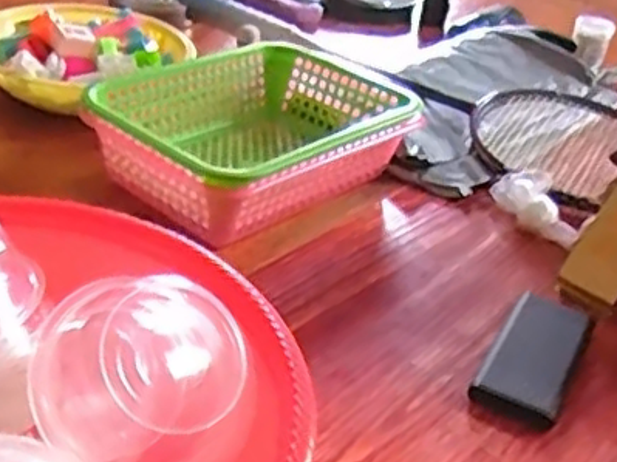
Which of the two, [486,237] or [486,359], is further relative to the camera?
[486,237]

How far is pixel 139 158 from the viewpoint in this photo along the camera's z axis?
79.5 cm

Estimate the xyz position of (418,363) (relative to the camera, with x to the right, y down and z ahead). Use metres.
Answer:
(0.084, 0.103, 0.693)

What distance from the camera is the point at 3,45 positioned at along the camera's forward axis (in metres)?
0.988

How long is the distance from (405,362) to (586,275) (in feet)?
0.669

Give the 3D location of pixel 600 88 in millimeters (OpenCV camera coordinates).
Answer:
(394, -192, 1227)

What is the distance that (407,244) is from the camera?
2.787 feet

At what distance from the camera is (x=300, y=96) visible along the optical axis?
1.013 m

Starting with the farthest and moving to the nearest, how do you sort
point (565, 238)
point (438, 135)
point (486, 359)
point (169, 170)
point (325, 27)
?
point (325, 27) → point (438, 135) → point (565, 238) → point (169, 170) → point (486, 359)

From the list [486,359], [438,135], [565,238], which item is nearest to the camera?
[486,359]

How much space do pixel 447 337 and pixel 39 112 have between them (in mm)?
518

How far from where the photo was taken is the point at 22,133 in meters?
0.935

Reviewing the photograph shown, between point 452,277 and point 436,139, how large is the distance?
22.1cm

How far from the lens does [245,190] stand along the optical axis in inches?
29.18

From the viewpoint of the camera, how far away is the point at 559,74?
1.249 metres

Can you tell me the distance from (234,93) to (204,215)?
0.248m

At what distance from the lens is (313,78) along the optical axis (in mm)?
1004

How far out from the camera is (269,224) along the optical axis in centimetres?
82.3

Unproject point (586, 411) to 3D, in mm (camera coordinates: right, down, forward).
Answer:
(204, 133, 668)

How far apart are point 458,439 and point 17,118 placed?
0.591 m

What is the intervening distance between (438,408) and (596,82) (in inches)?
28.59

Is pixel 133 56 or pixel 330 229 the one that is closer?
pixel 330 229
